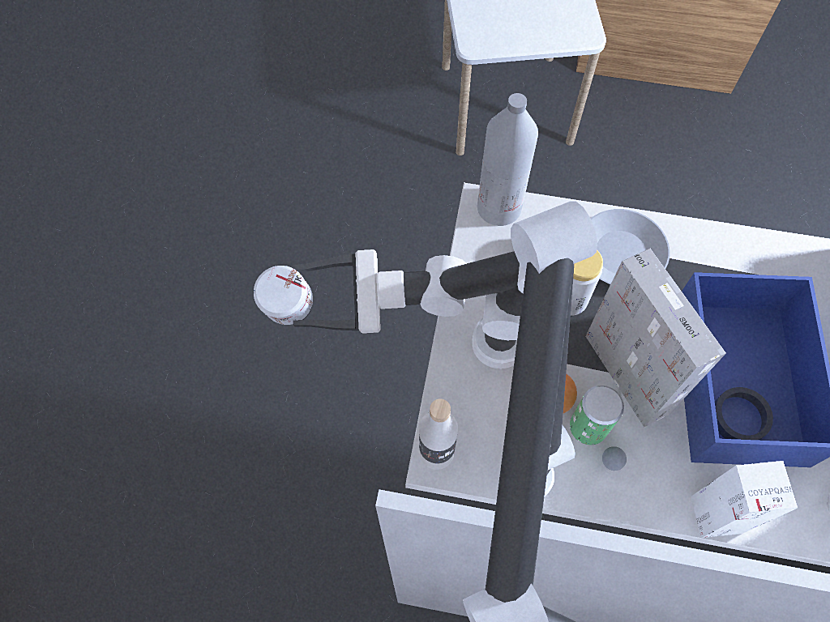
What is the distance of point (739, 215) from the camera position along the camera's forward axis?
8.356ft

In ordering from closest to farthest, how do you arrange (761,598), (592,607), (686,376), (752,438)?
1. (761,598)
2. (686,376)
3. (752,438)
4. (592,607)

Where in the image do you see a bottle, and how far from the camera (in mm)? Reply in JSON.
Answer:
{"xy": [438, 436], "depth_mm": 1168}

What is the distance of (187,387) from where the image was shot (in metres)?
2.29

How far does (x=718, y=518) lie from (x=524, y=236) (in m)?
0.67

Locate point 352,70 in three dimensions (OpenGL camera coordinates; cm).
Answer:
(-22.7, 86.8, -281.6)

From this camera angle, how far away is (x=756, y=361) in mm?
1391

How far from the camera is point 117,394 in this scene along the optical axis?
228.4 centimetres

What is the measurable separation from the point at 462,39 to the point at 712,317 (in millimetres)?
1230

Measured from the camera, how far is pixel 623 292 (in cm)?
120.2

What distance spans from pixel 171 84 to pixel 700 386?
2.23 m

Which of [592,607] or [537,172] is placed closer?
[592,607]

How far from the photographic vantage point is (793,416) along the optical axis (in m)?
1.35

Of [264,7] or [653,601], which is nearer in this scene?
[653,601]

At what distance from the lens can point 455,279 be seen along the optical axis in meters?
1.27

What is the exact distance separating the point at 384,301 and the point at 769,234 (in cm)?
77.2

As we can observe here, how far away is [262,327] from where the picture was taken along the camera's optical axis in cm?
237.6

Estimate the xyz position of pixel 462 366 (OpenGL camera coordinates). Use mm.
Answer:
(85, -99, -1393)
